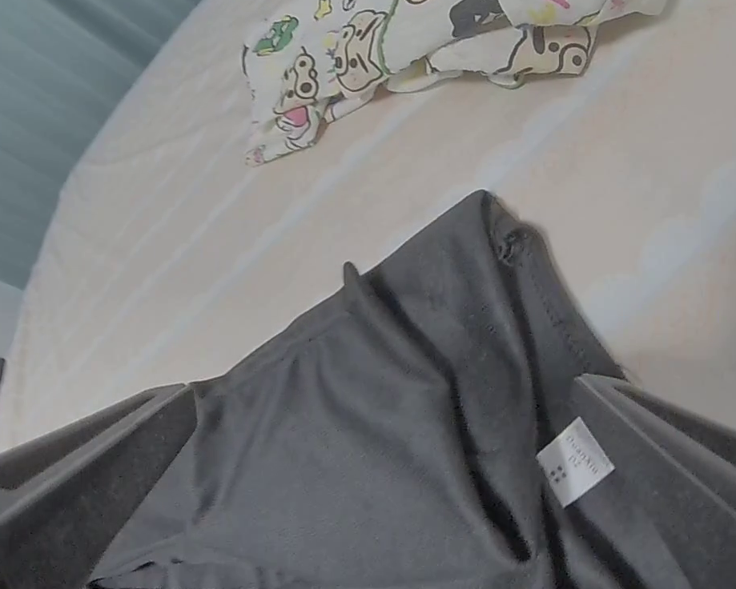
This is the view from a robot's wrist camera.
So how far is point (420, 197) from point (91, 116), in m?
It comes to 1.775 m.
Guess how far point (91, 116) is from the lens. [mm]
About 1389 mm from the camera.
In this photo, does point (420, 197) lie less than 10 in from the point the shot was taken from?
Yes.
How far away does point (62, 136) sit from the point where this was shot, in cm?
It's roughly 141.8 cm from the lens.
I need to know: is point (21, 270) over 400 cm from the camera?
No.
